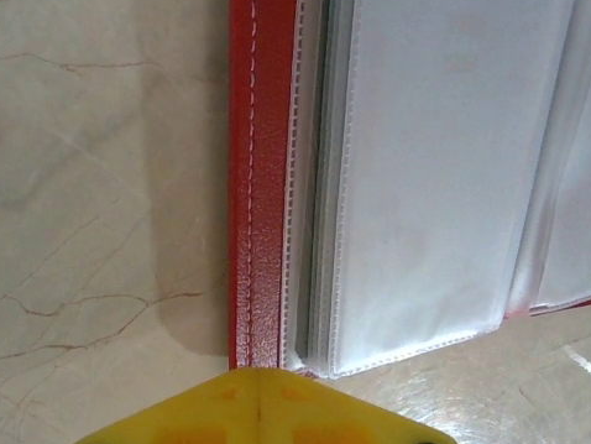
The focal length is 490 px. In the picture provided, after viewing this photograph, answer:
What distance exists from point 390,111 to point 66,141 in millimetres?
62

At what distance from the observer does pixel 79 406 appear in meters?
0.105

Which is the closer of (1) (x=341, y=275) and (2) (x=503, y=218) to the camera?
(1) (x=341, y=275)

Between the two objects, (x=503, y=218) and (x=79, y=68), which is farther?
(x=503, y=218)

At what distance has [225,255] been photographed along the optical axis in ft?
0.351

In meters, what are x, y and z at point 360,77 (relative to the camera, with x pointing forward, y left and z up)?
(0.092, -0.012, 0.027)

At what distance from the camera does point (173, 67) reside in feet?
0.288

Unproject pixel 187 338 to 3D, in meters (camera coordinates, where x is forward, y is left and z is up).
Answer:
(0.111, 0.025, -0.027)

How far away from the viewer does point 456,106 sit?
10.6cm

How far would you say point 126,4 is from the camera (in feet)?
0.264

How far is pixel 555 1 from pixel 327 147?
64 mm

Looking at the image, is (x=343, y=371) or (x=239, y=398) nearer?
(x=239, y=398)

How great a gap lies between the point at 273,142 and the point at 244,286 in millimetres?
31

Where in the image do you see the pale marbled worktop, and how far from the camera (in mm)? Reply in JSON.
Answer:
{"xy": [27, 160], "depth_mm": 82}

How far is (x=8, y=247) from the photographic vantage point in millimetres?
86

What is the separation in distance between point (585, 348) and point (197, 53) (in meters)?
0.182

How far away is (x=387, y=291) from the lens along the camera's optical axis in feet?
0.382

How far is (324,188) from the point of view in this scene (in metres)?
0.102
